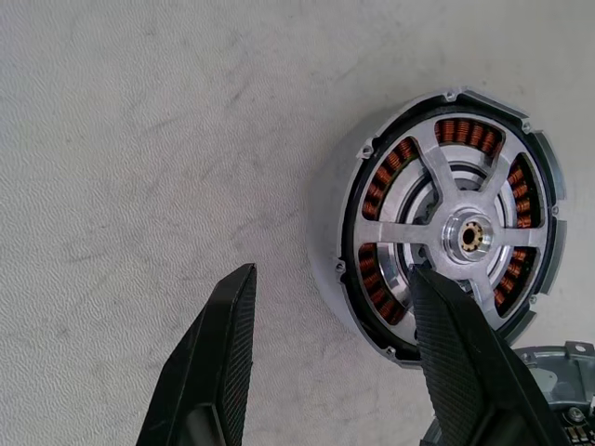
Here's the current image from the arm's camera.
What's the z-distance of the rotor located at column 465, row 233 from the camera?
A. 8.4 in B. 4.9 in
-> B.
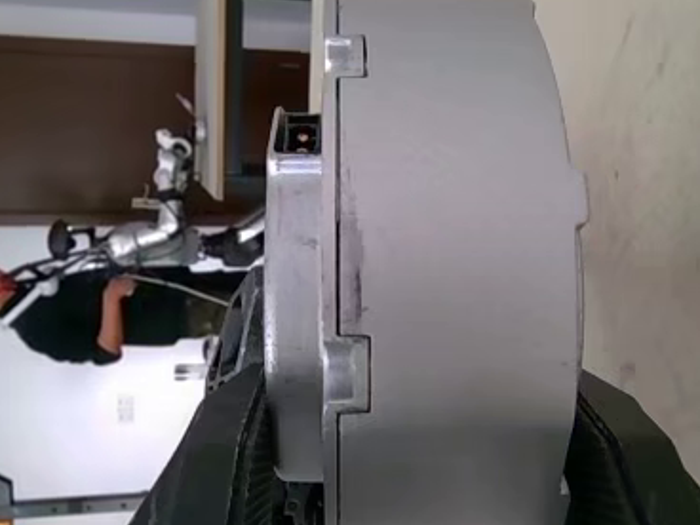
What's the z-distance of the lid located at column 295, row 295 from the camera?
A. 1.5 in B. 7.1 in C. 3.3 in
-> C.
